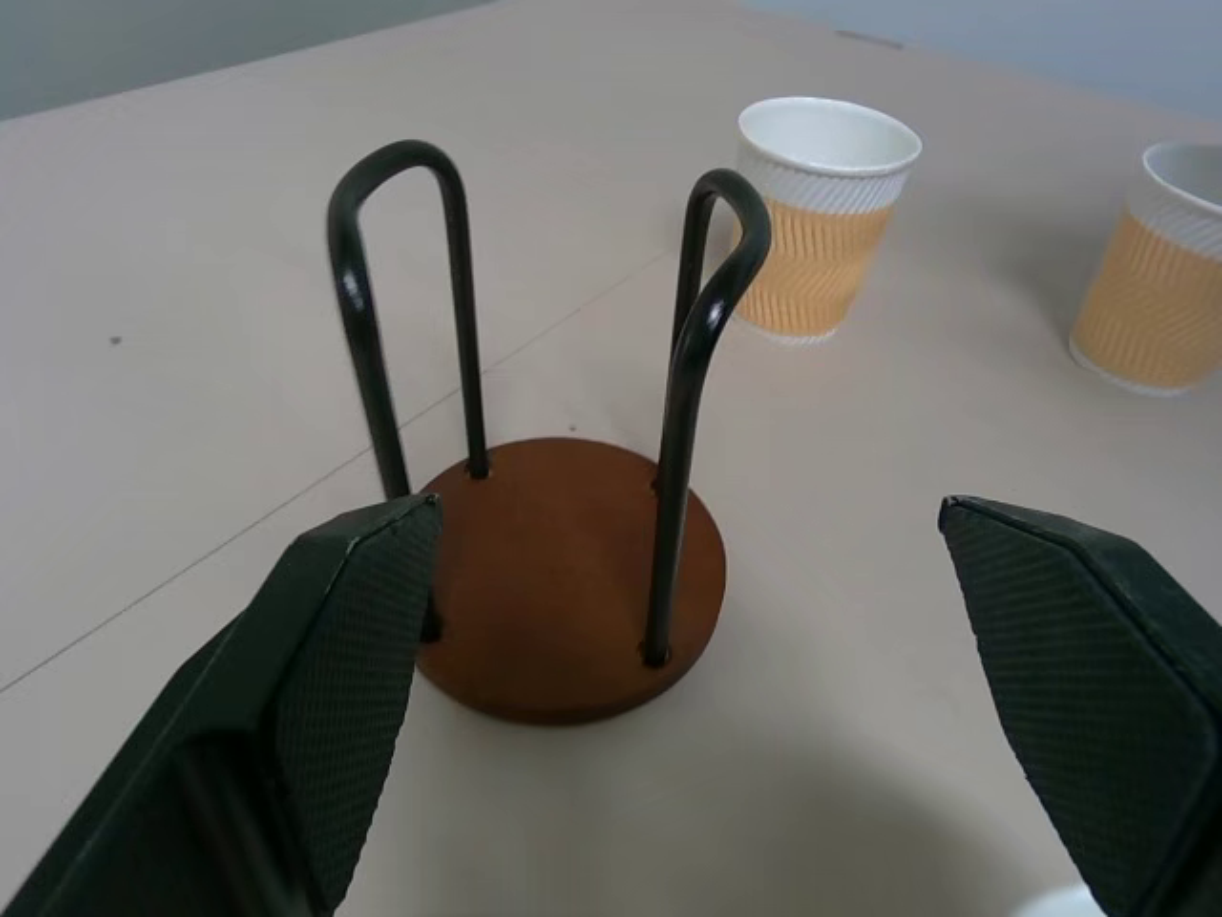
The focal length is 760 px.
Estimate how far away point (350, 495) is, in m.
0.250
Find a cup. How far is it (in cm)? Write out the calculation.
Position in the image: (1148, 333)
Endpoints: (1145, 151), (1145, 392)
Apparent size = 392 − 151 = 241 px
True size ≈ 9.4 cm
Distance = focal length × true size ÷ apparent size = 760 × 9.4 ÷ 241 = 29.6 cm
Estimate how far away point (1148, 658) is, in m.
0.064
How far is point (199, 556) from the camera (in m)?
0.232
